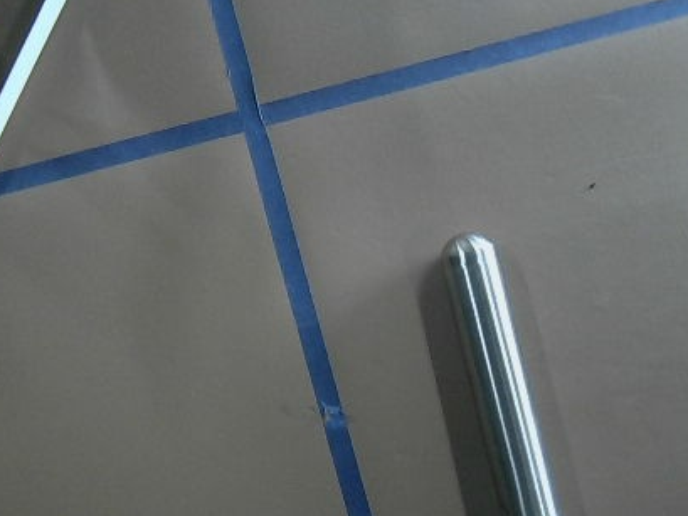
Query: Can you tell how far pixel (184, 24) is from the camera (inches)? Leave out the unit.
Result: 13.3
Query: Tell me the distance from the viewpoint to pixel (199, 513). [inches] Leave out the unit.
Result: 13.2
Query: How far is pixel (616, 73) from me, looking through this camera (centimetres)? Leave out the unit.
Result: 34.2
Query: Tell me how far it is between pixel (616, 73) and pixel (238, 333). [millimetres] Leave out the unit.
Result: 200
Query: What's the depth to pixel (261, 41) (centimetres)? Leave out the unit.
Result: 33.9
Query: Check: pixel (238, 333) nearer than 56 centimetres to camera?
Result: Yes.
